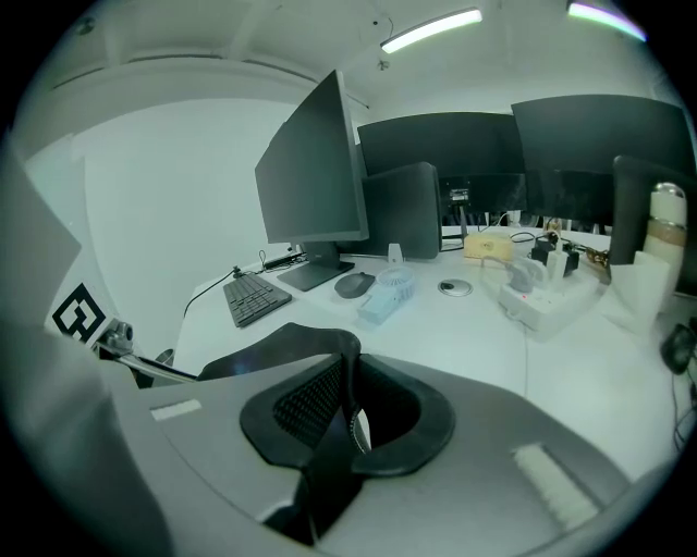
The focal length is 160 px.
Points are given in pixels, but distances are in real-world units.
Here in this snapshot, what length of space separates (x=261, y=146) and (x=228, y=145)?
0.33 m

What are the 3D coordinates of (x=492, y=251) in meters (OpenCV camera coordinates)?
(0.356, -0.060, 0.334)

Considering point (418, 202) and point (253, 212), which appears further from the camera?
point (253, 212)

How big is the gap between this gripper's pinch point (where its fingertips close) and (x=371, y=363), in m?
0.03

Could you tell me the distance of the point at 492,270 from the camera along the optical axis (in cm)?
30.4

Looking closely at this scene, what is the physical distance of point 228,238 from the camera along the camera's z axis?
1.26 metres

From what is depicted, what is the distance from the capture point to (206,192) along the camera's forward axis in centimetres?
105.5

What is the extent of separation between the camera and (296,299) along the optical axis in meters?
0.37

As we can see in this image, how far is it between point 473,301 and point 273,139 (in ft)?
2.03

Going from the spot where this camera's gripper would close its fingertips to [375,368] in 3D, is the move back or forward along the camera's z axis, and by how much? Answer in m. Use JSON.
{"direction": "back", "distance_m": 0.021}

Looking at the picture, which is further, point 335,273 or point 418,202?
point 335,273

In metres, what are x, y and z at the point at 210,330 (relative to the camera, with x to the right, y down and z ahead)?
(-0.315, 0.123, 0.294)

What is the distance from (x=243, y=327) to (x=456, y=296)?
0.41 metres

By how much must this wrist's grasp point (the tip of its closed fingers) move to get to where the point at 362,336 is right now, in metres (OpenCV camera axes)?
(0.023, 0.032, 0.114)

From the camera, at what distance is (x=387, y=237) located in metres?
0.46

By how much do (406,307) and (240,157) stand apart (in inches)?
72.96

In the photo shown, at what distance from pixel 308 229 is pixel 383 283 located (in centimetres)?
22.1

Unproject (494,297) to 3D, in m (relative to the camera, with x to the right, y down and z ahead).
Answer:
(0.245, 0.037, 0.225)

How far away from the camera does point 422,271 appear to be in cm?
37.9

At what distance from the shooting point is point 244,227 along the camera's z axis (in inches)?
52.71

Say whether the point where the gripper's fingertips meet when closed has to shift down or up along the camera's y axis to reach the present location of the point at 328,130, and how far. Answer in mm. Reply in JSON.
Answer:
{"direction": "up", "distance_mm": 309}

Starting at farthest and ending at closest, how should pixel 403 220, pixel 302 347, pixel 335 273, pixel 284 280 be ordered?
pixel 284 280
pixel 335 273
pixel 403 220
pixel 302 347

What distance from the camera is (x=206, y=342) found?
0.25 meters

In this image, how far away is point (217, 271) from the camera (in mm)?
1243

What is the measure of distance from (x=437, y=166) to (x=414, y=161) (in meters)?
0.08

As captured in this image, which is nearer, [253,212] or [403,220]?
[403,220]

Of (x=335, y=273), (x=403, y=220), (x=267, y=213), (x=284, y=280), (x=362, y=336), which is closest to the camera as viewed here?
(x=362, y=336)
